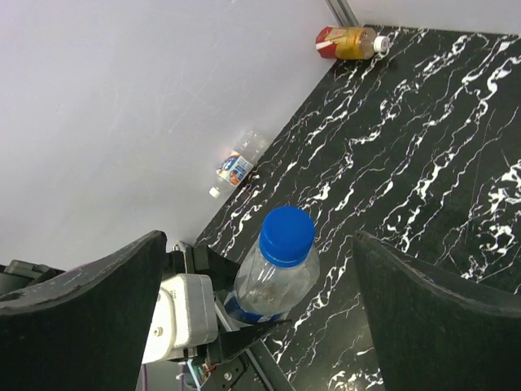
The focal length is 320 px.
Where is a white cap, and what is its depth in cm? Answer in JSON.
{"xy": [380, 45], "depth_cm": 68.1}
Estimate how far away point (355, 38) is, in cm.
70.1
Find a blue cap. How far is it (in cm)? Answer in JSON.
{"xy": [286, 236], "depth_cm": 17.6}
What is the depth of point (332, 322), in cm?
52.3
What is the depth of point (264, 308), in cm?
21.8
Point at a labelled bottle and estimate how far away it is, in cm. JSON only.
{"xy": [279, 270], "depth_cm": 19.5}
